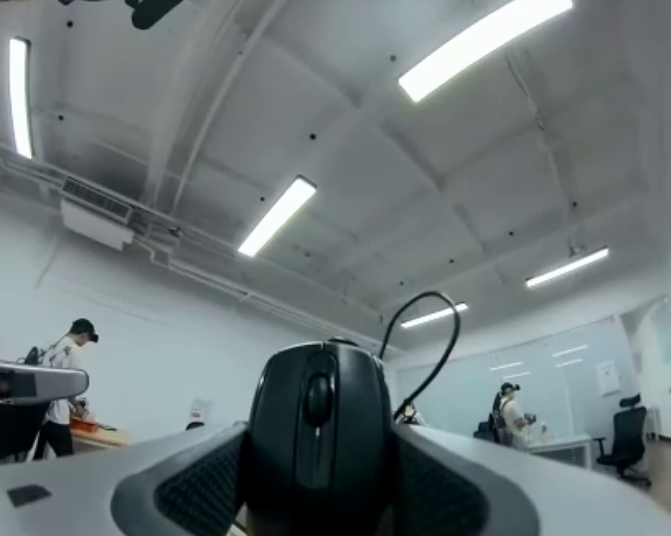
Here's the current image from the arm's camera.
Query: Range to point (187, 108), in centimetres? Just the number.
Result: 178.2
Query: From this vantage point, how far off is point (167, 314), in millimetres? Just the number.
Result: 2808
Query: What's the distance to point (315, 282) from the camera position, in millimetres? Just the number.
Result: 3411
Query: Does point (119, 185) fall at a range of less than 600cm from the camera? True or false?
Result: True.
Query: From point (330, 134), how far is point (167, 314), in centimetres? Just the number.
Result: 289.9
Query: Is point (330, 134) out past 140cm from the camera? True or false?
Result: True.
